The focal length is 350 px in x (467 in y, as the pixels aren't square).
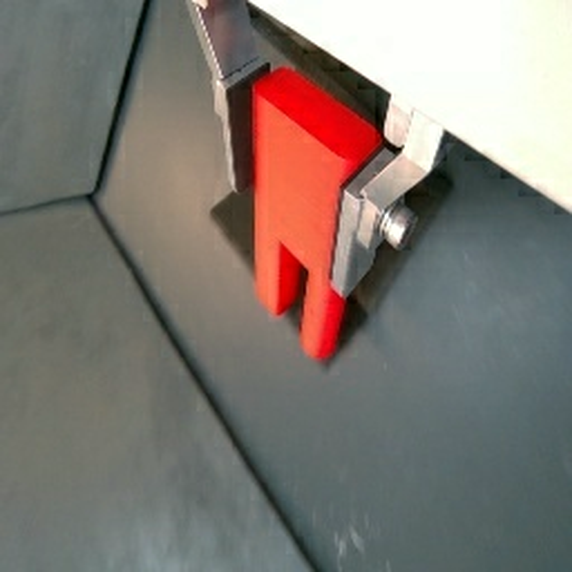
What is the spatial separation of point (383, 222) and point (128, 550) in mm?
288

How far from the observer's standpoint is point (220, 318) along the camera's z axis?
0.31 m

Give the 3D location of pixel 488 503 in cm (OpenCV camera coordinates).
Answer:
(12.5, 9.8, 20.6)

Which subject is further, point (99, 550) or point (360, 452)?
point (99, 550)

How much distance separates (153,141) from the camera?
33.3 centimetres

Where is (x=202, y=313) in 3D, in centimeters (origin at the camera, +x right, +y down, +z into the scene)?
(-7.1, 1.9, 32.0)

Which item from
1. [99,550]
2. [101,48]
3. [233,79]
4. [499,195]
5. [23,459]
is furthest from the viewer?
[101,48]

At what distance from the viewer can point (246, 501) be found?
0.938ft

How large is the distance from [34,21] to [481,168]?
14.93 inches

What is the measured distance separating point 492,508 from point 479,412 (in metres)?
0.04

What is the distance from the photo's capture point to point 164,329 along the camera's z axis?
342mm

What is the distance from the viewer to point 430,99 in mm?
73

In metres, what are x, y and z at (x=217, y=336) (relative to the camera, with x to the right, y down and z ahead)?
(-0.055, 0.034, 0.312)

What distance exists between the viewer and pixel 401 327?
0.22 meters

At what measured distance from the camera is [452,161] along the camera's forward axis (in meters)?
0.20

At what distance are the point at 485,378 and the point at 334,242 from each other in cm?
13.3

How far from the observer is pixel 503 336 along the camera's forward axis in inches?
7.62

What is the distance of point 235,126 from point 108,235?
0.30 m

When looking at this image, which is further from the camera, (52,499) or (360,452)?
(52,499)

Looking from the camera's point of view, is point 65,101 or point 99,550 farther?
point 65,101

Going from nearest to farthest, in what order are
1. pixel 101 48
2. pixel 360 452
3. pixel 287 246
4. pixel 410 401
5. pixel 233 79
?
1. pixel 233 79
2. pixel 287 246
3. pixel 410 401
4. pixel 360 452
5. pixel 101 48

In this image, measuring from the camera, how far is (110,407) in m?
0.32

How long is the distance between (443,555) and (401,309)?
123 millimetres
